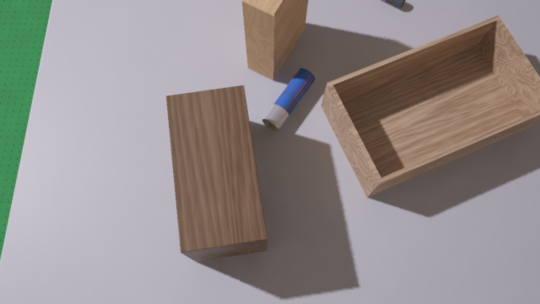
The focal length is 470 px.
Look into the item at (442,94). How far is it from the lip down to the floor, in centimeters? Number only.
4
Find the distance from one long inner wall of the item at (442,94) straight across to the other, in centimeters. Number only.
7
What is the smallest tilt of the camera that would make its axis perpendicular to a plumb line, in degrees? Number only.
72
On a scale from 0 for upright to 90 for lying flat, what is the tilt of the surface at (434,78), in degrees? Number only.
90
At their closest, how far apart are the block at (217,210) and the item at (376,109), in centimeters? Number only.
6
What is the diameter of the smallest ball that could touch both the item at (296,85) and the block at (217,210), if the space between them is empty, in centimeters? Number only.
1
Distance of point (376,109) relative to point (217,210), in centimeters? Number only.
15
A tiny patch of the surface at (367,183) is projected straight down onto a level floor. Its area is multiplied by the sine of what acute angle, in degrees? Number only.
0
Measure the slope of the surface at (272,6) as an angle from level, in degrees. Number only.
0
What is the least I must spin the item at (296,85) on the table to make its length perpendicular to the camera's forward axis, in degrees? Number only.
56
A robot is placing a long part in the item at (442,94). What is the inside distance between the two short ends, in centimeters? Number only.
13
